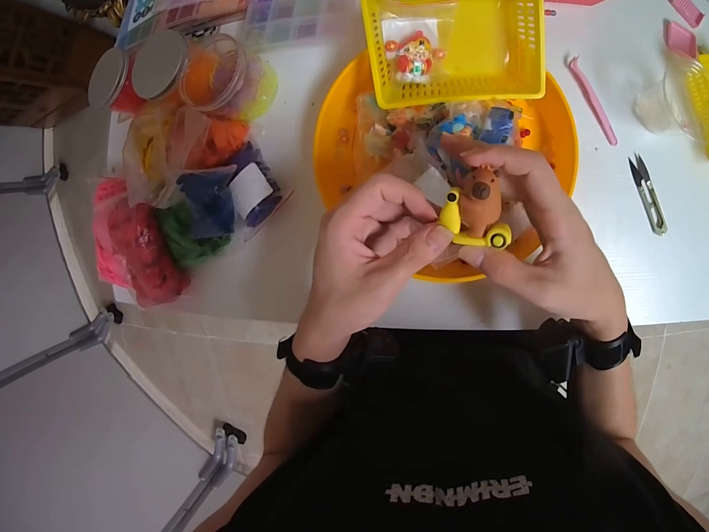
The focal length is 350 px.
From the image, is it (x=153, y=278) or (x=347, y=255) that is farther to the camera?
(x=153, y=278)

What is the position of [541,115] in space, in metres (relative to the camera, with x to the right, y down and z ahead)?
(0.196, -0.165, 0.316)

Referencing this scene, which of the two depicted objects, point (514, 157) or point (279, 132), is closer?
point (514, 157)

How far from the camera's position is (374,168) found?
349mm

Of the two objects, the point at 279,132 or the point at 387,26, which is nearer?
the point at 387,26

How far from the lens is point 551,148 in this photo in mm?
319

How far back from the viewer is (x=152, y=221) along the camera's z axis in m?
0.385

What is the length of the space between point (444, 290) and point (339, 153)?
18.9 centimetres

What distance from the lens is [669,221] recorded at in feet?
0.962

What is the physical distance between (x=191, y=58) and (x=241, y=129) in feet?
0.349

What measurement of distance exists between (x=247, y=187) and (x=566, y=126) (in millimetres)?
338

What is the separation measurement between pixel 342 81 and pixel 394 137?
0.081 meters

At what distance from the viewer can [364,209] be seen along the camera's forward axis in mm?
232

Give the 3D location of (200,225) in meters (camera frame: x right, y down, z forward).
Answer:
(-0.171, -0.043, 0.363)

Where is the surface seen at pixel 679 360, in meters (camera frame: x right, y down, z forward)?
(1.231, 0.391, 0.898)

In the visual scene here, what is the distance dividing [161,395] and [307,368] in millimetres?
1378

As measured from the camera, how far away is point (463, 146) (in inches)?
8.50

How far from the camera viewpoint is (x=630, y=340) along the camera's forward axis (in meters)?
0.223

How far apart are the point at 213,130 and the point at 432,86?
0.236 metres

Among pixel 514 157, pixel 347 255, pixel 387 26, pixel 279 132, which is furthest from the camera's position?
pixel 279 132

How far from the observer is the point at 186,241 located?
1.295 feet

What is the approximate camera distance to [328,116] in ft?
1.089

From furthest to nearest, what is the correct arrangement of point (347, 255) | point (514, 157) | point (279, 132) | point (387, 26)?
1. point (279, 132)
2. point (387, 26)
3. point (347, 255)
4. point (514, 157)
